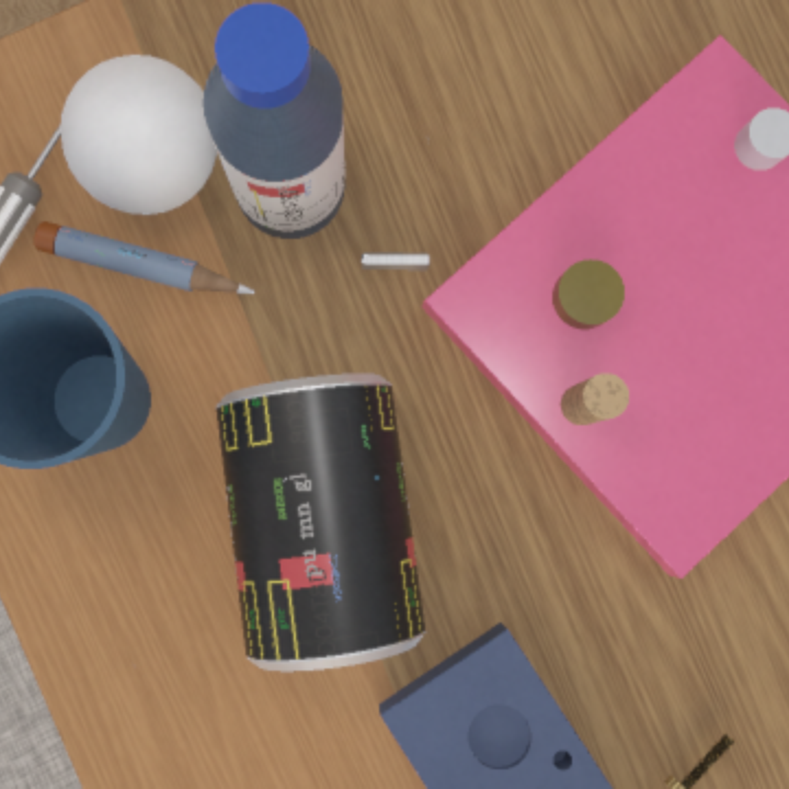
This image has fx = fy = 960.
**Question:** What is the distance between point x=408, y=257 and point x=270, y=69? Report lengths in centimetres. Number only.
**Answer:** 14.8

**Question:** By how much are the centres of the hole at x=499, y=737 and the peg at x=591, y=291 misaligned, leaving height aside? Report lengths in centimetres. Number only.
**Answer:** 19.3

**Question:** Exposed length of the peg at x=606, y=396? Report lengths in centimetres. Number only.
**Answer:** 4.2

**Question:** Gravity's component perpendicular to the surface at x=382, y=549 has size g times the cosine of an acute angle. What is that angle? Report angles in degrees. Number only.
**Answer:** 40

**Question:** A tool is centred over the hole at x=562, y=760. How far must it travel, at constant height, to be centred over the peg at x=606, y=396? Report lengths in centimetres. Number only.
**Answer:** 15.1

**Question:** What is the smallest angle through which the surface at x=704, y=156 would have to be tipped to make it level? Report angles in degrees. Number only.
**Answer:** 0

